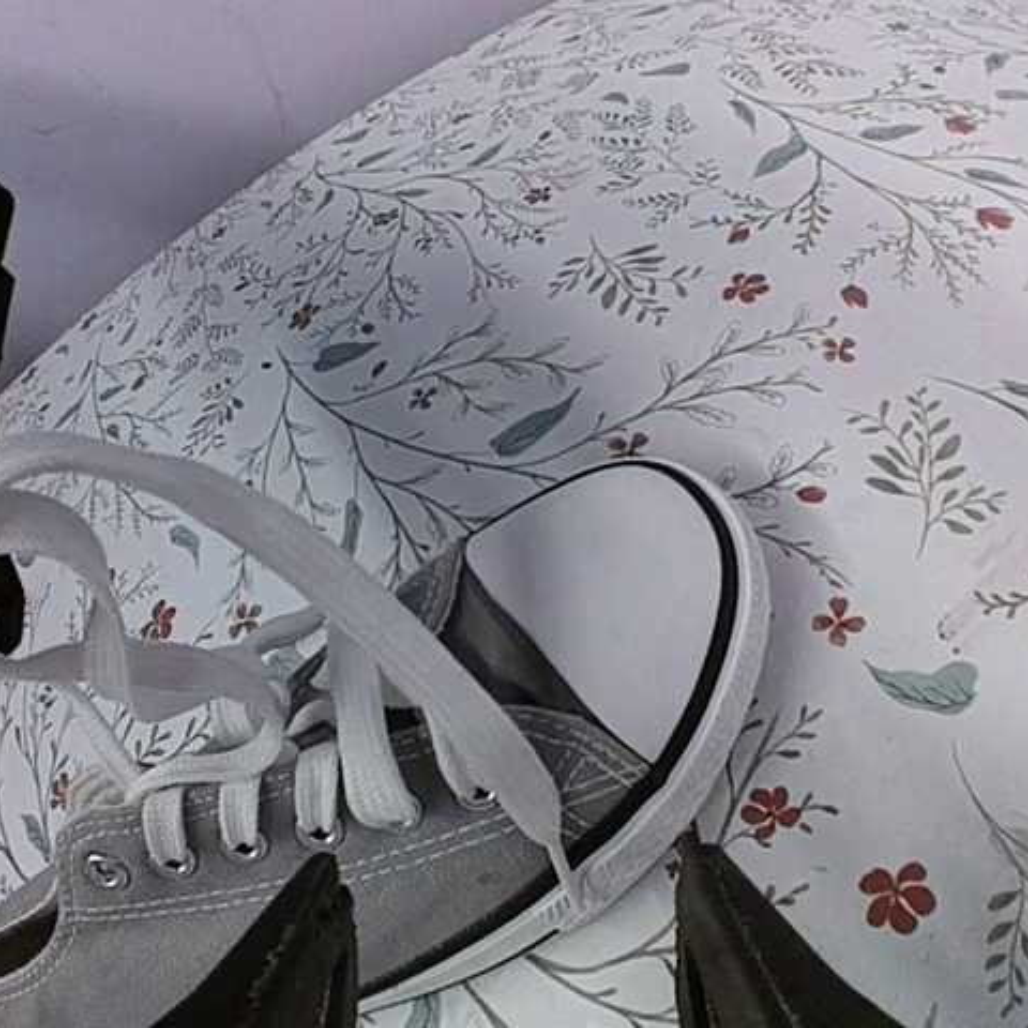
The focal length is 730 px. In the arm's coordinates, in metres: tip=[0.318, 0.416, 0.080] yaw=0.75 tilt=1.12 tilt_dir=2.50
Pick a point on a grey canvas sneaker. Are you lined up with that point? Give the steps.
Grey canvas sneaker: at (504, 733)
Where the gripper would land if lowered vertically: (614, 915)
Offset right in the image ≈ -0.007 m
Offset up in the image ≈ 0.029 m
Image right, in the arm's axes = (cos(yaw), sin(yaw)) = (cos(0.75), sin(0.75)) = (0.732, 0.682)
Image up, in the arm's axes = (-sin(yaw), cos(yaw)) = (-0.682, 0.732)
Move = offset right × image right + offset up × image up = -0.007 × (0.732, 0.682) + 0.029 × (-0.682, 0.732) = (-0.025, 0.016) m
Goal = tip + move = (0.318, 0.416) + (-0.025, 0.016) = (0.293, 0.432) m
Distance to move = √((-0.025)² + 0.016²) = 0.030 m
Lined up (within 0.02 m)? 0.030 ≥ 0.02, so no
